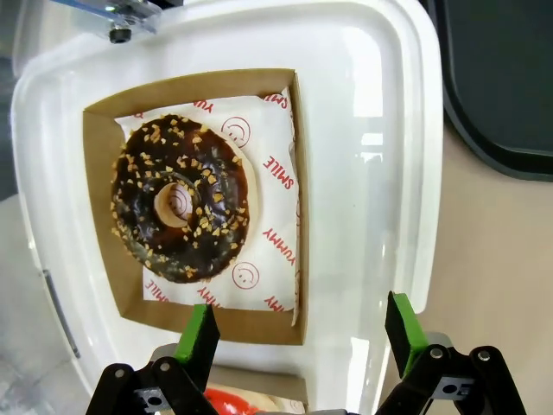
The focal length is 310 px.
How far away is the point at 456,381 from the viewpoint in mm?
81

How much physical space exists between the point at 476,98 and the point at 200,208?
16.2 centimetres

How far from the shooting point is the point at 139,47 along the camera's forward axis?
162 millimetres

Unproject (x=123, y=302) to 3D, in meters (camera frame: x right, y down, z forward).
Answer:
(-0.105, 0.062, 0.193)

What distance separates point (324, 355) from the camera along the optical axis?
19.6 centimetres

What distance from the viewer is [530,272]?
15.8 centimetres

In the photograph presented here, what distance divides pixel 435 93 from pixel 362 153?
4.9 cm

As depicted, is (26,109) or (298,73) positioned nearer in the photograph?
(298,73)

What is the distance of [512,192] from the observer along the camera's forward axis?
0.493 feet

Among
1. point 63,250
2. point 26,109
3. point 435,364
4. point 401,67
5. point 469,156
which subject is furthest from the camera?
point 63,250

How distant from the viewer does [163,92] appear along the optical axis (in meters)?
0.154

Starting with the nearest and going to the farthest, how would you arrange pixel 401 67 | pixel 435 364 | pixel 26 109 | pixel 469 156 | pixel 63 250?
pixel 435 364, pixel 401 67, pixel 469 156, pixel 26 109, pixel 63 250

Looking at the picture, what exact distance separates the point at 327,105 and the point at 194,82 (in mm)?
69

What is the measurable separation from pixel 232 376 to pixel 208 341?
10.3 cm

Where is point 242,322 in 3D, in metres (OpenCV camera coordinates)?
(-0.021, 0.069, 0.186)

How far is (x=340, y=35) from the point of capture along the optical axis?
141mm

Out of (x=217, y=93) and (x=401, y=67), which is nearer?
(x=401, y=67)

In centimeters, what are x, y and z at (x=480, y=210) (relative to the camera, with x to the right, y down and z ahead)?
(12.1, -0.1, 15.8)

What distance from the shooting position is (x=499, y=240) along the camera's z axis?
0.159 m

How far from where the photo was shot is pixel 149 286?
8.06 inches

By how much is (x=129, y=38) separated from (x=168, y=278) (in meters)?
0.134

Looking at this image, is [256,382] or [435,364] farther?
[256,382]

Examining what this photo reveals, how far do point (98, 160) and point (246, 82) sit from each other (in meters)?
0.103
